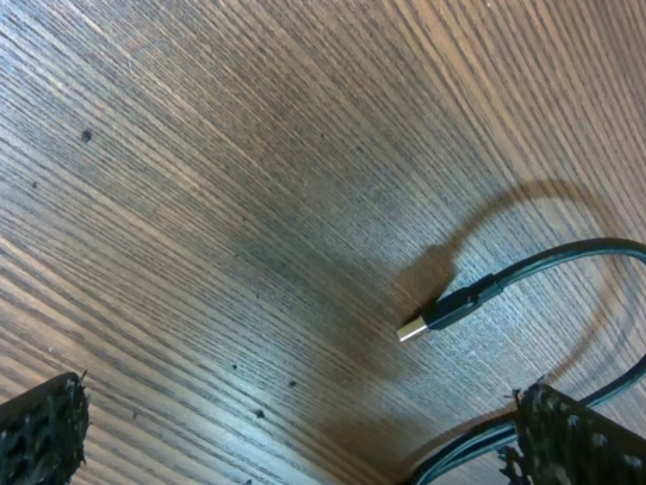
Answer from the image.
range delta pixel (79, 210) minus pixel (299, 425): -6.3 cm
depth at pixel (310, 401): 18.6 cm
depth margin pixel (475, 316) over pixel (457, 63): 5.0 cm
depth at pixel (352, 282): 16.2 cm
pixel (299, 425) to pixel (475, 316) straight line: 8.6 cm
